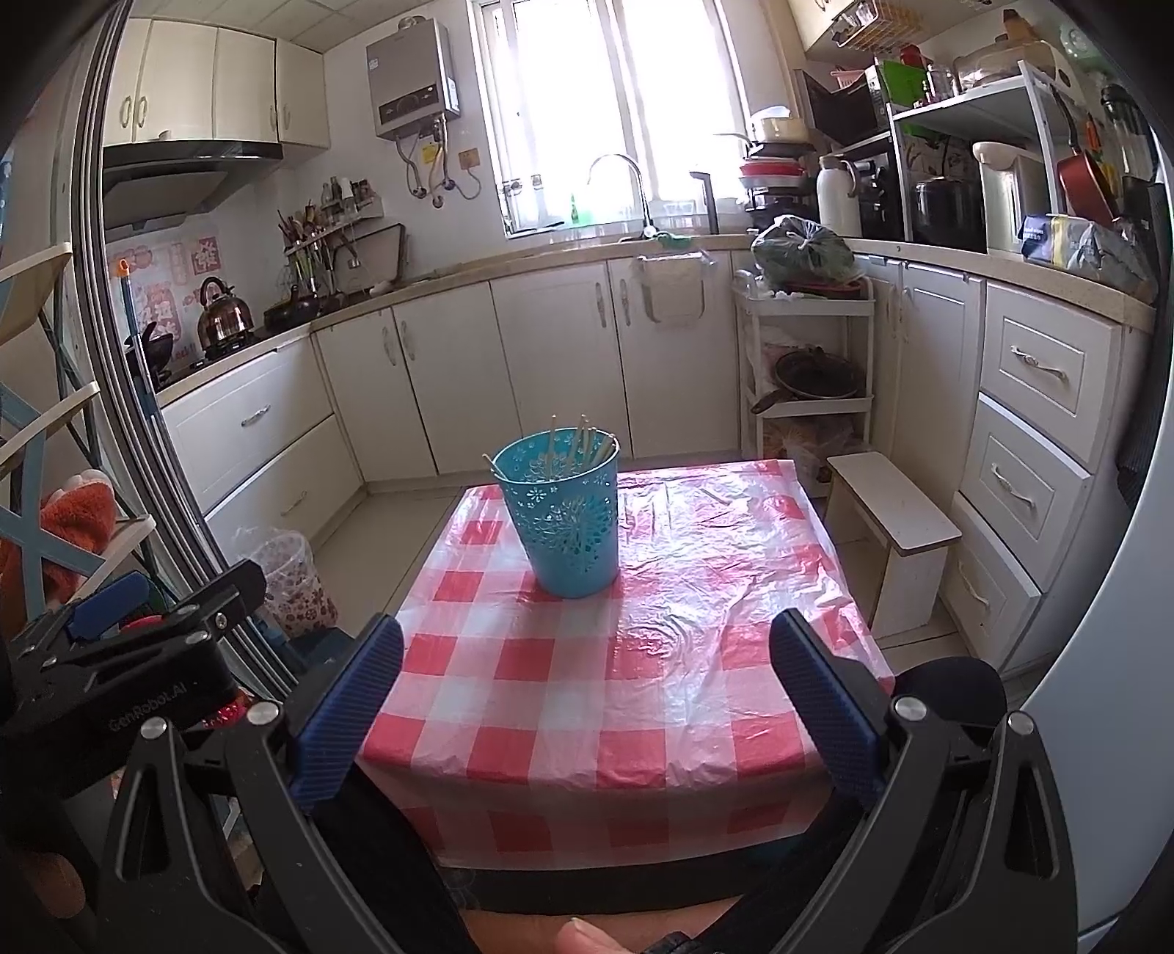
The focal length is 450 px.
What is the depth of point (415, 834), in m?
0.321
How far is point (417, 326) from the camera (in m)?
1.370
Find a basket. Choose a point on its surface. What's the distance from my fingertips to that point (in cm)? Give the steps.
Where the fingertips would meet: at (590, 616), depth ≈ 12.9 cm
Basket: at (564, 518), depth ≈ 43.9 cm
Ahead = object depth - fingertip depth = 43.9 - 12.9 = 31.0 cm
Right of the fingertips ≈ -2.3 cm
Down from the fingertips ≈ -1.1 cm
Total distance = sqrt(ahead^2 + right^2 + down^2) = sqrt(31.0^2 + (-2.3)^2 + (-1.1)^2) = 31.1 cm
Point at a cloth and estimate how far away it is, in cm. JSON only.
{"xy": [625, 723], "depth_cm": 34.7}
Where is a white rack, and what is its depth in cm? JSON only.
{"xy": [756, 379], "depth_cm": 116.8}
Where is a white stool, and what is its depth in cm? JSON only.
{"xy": [874, 501], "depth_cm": 81.5}
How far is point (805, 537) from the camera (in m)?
0.518
